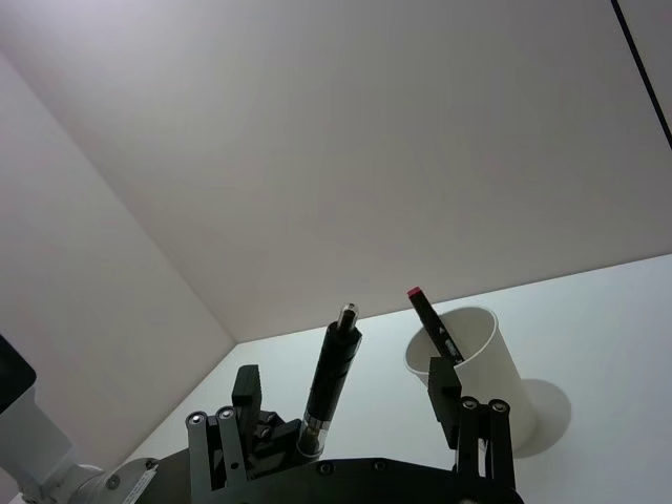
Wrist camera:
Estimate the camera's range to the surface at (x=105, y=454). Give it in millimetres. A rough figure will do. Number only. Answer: 819
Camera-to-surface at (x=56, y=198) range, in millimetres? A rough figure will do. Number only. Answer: 860
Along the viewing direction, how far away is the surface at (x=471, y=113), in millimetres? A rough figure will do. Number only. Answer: 476
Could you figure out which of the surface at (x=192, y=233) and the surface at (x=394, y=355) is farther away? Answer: surface at (x=192, y=233)
